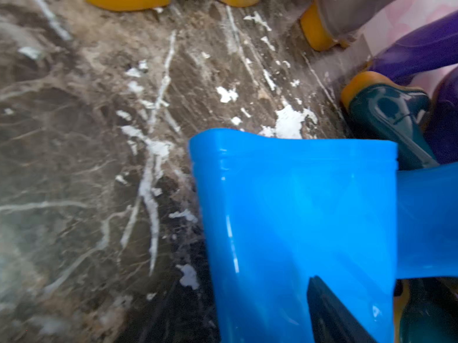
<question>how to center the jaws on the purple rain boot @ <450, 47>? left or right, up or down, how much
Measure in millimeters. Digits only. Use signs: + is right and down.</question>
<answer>(+281, -115)</answer>
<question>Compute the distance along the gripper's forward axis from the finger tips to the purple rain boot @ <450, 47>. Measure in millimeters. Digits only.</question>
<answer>252</answer>
